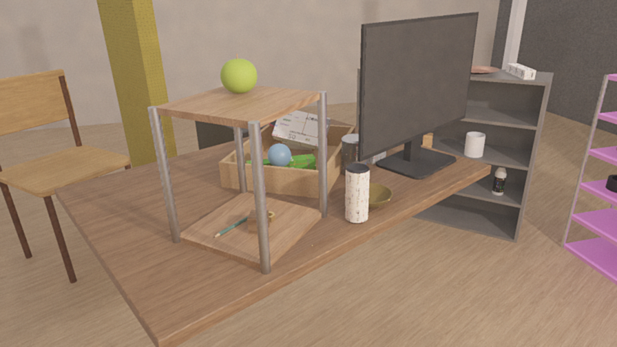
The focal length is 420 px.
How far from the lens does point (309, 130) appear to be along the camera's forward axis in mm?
1287

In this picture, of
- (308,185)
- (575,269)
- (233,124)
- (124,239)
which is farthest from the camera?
(575,269)

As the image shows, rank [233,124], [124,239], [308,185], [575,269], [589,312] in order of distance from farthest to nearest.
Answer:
[575,269] → [589,312] → [308,185] → [124,239] → [233,124]

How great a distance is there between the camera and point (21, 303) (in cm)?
173.8

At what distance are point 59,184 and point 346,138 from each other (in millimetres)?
1260

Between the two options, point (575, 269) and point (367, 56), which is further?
point (575, 269)

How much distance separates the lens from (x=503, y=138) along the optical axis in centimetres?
214.0

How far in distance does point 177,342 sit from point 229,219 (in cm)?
34.0

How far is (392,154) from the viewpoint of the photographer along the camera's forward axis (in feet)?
4.37

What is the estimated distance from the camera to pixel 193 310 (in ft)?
2.35

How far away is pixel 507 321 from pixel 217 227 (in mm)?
1230

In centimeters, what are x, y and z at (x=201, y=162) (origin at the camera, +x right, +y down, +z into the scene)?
(-34.6, -3.7, 134.3)

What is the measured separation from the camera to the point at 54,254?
2.06m

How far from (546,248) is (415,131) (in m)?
1.24

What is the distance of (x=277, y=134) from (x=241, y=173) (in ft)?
0.87

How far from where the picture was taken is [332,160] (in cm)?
112.9

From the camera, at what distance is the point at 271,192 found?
3.683 ft

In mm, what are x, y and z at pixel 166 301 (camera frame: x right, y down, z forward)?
(-252, 228, 736)

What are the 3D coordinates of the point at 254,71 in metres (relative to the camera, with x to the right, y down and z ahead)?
(-0.112, -0.211, 0.861)

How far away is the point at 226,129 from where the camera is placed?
2376 millimetres

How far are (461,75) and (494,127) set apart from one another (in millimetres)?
950

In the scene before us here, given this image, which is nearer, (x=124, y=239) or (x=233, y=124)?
(x=233, y=124)
